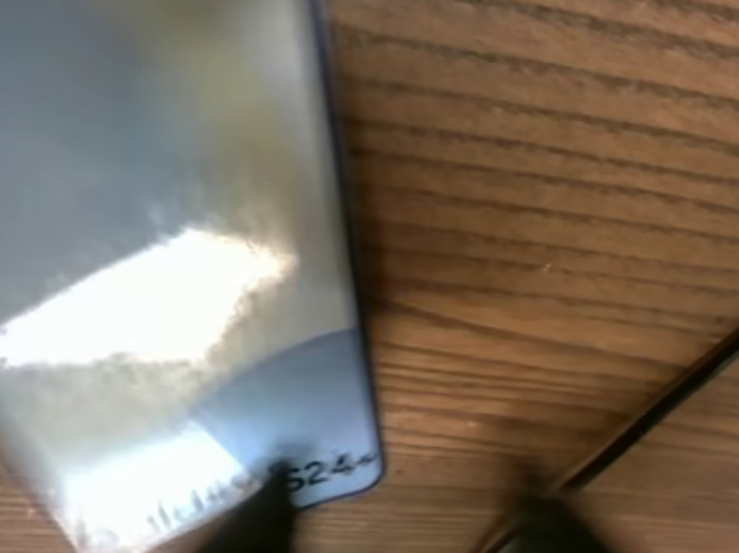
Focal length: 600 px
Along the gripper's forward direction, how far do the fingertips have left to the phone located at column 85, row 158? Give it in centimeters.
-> 2.1 centimeters.
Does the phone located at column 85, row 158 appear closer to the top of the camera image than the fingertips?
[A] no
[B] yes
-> B
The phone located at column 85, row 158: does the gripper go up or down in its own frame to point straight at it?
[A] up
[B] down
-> A
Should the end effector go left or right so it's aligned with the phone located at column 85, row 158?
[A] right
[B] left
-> B
